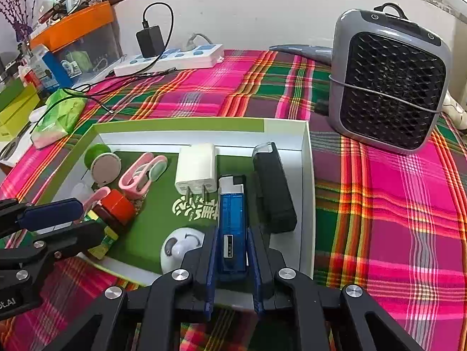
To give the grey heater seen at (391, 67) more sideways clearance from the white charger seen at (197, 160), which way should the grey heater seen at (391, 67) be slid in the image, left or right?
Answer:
right
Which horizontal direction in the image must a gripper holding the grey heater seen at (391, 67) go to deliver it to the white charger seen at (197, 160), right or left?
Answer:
left
